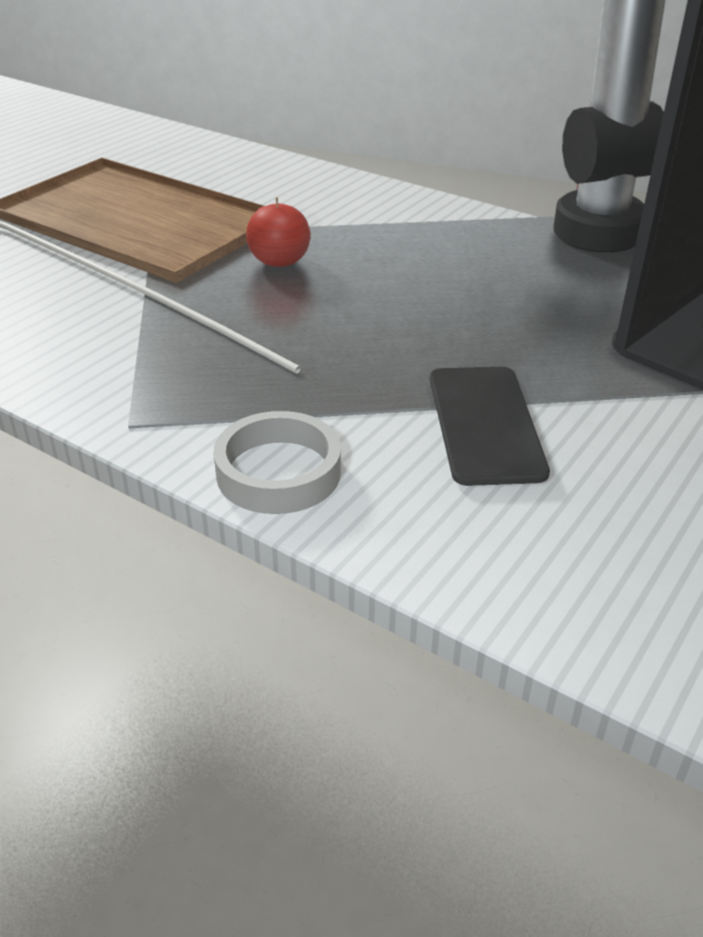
the point at (189, 200) distance from viewpoint:
108.6 cm
lens-to-phone at (487, 427) distance:
73.1 cm
depth difference (the point at (170, 232) farther than the point at (518, 581)):
40.2 cm
deeper object, the point at (432, 635) vs the tray at (134, 217):
the tray at (134, 217)
estimated 3D distance, the point at (189, 200) to the phone at (487, 427):
54.1 cm
greater camera distance (the point at (688, 369), the point at (578, 102)):
the point at (578, 102)
viewer distance to the point at (291, 51):
363.1 cm
